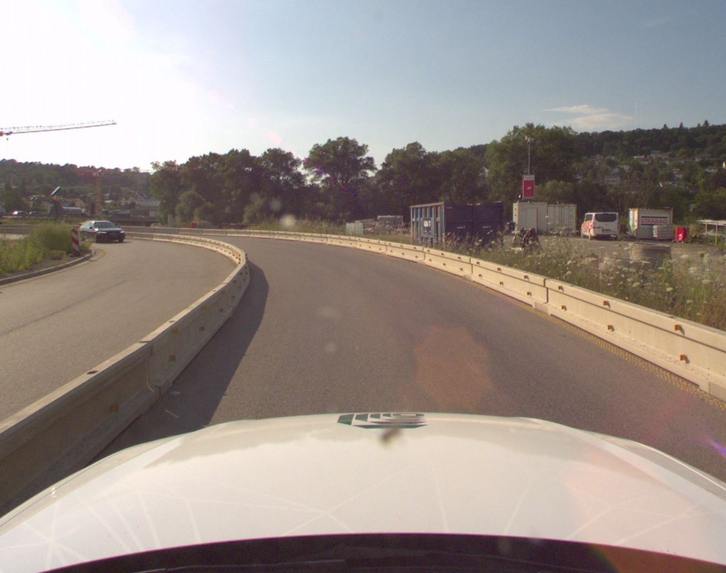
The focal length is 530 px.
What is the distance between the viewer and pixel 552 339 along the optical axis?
6440mm

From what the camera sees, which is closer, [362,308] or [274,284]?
[362,308]

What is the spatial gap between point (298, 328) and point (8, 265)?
589 inches

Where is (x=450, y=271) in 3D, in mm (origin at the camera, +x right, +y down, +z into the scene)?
(2231, -406, 13493)

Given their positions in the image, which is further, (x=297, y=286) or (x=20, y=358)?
(x=297, y=286)

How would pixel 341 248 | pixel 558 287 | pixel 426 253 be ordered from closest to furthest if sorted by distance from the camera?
pixel 558 287 → pixel 426 253 → pixel 341 248

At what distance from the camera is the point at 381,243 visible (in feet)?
67.3

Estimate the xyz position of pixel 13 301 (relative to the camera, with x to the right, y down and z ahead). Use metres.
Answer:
(-7.26, 0.27, 11.39)

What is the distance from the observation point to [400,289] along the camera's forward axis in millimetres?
10918

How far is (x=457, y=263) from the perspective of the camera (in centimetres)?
1313

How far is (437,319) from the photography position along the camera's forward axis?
7.76m

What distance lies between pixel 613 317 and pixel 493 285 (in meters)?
4.17

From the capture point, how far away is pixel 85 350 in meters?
6.70

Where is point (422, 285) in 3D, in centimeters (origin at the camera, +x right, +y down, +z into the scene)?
(128, -4, 1130)

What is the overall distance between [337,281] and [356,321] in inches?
191

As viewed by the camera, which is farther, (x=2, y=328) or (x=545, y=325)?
(x=2, y=328)

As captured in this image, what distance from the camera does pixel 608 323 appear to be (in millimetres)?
6159

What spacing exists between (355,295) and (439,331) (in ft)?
11.4

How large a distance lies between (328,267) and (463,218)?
7796mm

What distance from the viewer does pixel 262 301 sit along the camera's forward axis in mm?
9817

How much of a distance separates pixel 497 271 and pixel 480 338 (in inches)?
159

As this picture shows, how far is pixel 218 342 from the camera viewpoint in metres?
6.78

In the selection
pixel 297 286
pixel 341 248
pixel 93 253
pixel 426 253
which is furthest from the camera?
pixel 93 253
